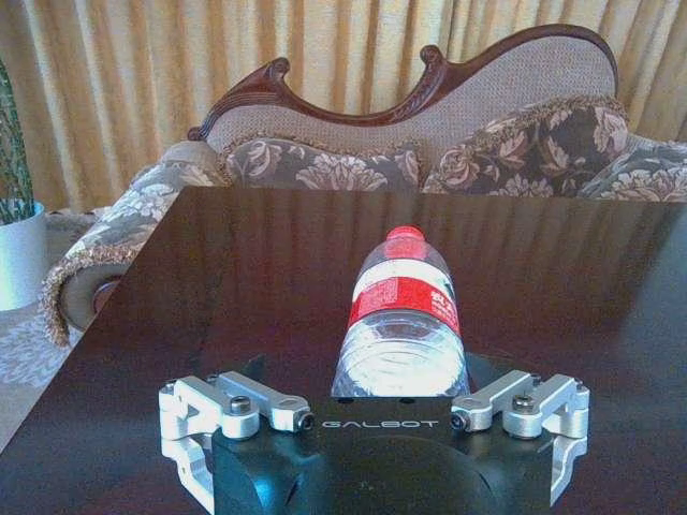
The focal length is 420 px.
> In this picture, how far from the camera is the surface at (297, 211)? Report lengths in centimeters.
49.4 cm
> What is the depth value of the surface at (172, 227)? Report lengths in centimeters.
44.6 cm
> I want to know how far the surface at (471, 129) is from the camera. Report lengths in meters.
1.610 m
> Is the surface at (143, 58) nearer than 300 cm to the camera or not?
Yep
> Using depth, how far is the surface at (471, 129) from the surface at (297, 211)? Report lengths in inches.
51.9 in
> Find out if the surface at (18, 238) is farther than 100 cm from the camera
Yep
